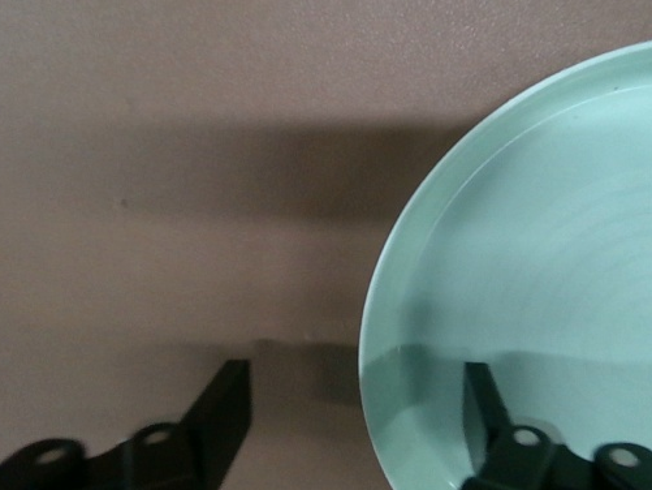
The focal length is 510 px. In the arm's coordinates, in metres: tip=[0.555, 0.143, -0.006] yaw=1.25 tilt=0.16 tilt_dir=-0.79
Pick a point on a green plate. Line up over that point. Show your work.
Green plate: pixel (599, 246)
Going straight down, the gripper lands at: (356, 382)
Error right in the picture ≈ 0.073 m
Error up in the picture ≈ 0.047 m
Picture right, in the arm's axes = (cos(yaw), sin(yaw)) = (cos(1.25), sin(1.25)) = (0.315, 0.949)
Picture up, in the arm's axes = (-sin(yaw), cos(yaw)) = (-0.949, 0.315)
Move = error right × picture right + error up × picture up = 0.073 × (0.315, 0.949) + 0.047 × (-0.949, 0.315) = (-0.022, 0.084) m
Target = tip + move = (0.555, 0.143) + (-0.022, 0.084) = (0.533, 0.227) m
Distance to move = √((-0.022)² + 0.084²) = 0.087 m
Already lined up (within 0.02 m)? 0.087 ≥ 0.02, so no
